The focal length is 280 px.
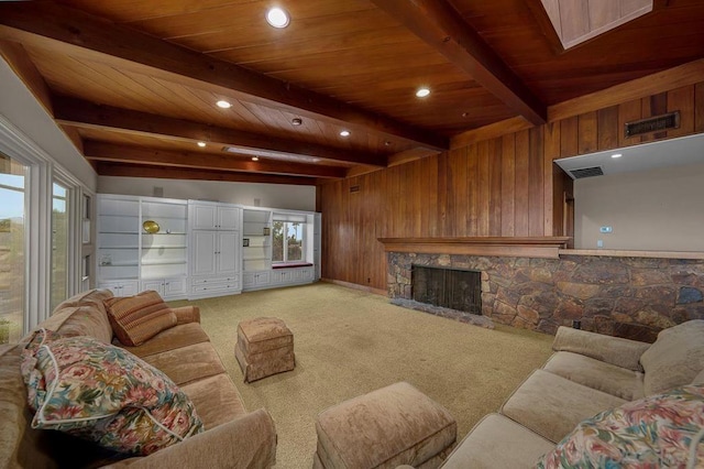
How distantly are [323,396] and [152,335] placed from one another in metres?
1.46

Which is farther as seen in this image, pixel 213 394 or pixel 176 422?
pixel 213 394

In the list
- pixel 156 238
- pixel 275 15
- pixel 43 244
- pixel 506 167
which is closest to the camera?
pixel 275 15

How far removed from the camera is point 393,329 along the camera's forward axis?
364 cm

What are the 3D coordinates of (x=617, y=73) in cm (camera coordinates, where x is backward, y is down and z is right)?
(-272, -157, 260)

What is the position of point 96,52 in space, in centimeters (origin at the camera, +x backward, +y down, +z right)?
(-196, -128, -180)

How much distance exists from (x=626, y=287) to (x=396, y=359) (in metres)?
2.62

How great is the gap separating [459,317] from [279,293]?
3580mm

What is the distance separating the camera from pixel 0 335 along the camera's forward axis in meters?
2.06

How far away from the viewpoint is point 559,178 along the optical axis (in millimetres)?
3678

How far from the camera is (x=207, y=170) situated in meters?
6.06

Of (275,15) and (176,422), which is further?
(275,15)

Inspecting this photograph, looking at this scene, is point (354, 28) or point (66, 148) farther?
point (66, 148)

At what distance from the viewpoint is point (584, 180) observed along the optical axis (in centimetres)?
423

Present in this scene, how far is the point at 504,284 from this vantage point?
3926 mm

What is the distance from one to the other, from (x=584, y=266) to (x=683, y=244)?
150cm

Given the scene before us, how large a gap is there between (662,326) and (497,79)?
2953 mm

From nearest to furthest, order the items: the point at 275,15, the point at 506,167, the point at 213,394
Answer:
the point at 213,394
the point at 275,15
the point at 506,167

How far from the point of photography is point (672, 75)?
266cm

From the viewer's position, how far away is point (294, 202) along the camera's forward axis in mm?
7234

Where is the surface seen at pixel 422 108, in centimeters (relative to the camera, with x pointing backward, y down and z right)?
(-342, -155, 87)

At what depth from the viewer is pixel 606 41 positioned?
2.24m

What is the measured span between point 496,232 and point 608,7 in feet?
8.49
